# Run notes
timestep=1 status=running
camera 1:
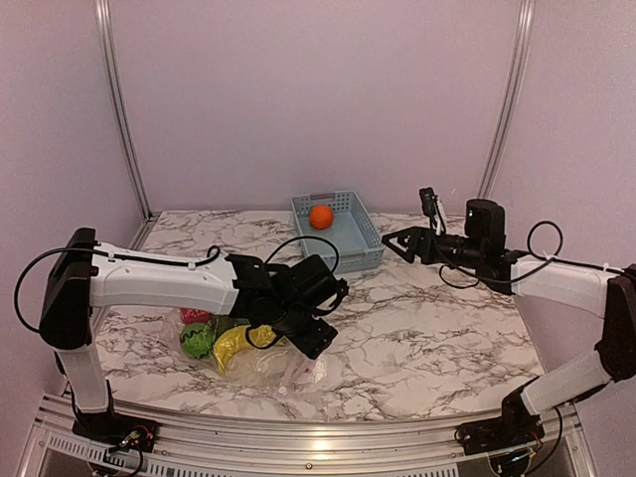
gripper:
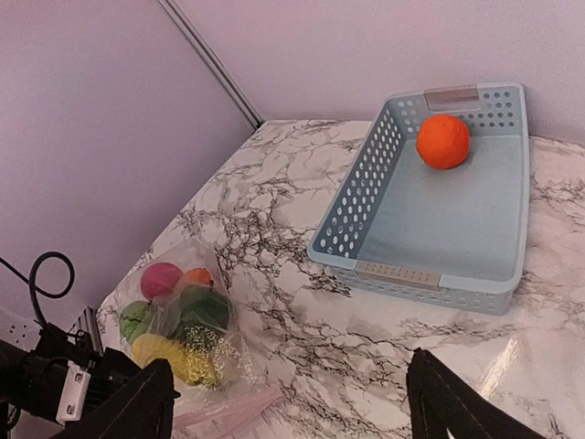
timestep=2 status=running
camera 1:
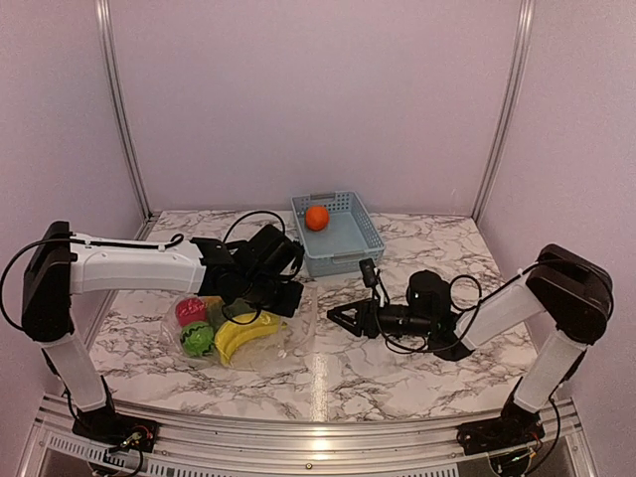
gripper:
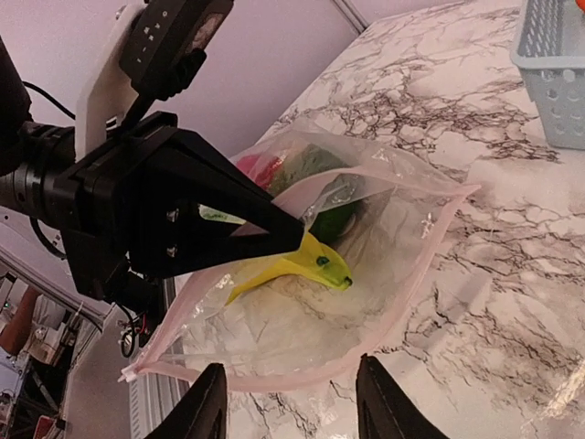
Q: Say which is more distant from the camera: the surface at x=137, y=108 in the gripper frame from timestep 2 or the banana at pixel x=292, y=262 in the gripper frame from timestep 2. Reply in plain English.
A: The banana at pixel x=292, y=262 in the gripper frame from timestep 2 is further away.
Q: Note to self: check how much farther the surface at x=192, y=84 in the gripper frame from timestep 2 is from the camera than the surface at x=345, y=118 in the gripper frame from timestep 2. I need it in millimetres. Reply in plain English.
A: 189 mm more distance.
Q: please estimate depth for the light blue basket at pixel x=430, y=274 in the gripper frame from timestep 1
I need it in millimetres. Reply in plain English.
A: About 232 mm.
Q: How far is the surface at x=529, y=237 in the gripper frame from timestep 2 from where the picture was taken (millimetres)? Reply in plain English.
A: 160 mm from the camera.
